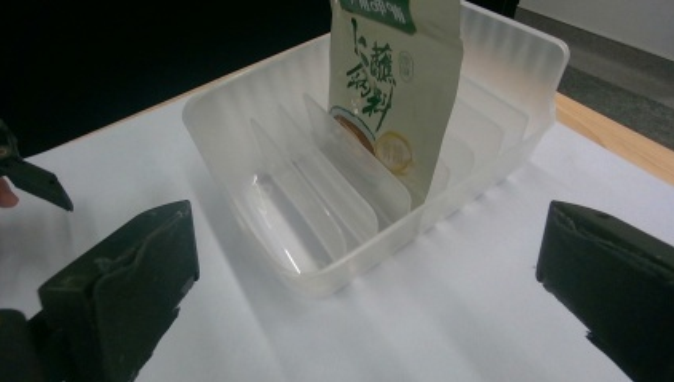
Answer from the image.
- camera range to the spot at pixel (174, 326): 23.0 cm
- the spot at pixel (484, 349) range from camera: 20.3 cm
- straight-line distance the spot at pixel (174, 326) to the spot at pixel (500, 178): 25.5 cm
